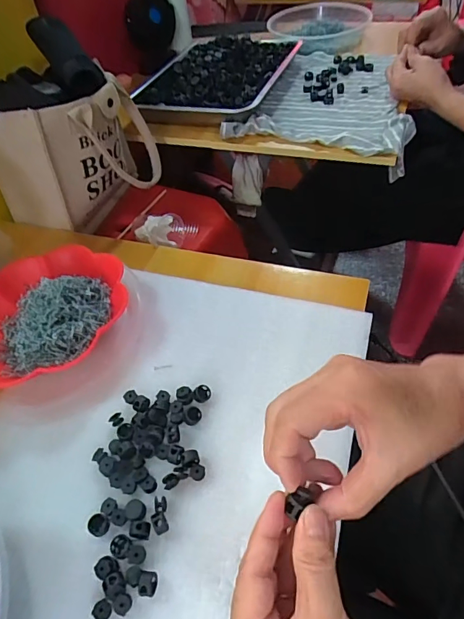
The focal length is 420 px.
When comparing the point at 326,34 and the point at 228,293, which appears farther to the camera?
the point at 326,34

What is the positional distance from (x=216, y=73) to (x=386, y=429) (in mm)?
728

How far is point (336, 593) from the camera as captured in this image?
21.7cm

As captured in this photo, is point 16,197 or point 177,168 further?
point 177,168

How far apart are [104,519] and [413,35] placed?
0.83 metres

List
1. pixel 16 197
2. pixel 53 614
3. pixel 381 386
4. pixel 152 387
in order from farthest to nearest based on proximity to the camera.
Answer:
pixel 16 197
pixel 152 387
pixel 53 614
pixel 381 386

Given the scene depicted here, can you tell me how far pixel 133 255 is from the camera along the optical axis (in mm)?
664

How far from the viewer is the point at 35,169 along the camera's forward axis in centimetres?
63.4

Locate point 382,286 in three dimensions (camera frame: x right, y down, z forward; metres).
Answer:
(0.419, -0.065, 1.171)

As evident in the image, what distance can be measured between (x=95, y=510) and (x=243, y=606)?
0.22 metres

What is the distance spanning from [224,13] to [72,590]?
139.6 cm

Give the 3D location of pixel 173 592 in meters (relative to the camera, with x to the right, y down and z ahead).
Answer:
(-0.049, 0.235, 0.350)

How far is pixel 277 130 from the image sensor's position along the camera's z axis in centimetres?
70.9

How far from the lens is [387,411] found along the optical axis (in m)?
0.24

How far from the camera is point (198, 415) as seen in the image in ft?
1.44

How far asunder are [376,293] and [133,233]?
29.03 inches

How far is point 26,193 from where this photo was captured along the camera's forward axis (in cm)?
67.4

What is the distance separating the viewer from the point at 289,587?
249 millimetres

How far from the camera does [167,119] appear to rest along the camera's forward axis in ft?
2.49

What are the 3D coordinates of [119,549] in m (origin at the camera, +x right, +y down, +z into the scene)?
(-0.099, 0.211, 0.368)

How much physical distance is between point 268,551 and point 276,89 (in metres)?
0.79

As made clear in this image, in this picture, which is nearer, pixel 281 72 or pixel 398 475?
pixel 398 475

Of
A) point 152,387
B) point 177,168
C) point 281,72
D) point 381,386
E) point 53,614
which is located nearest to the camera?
point 381,386
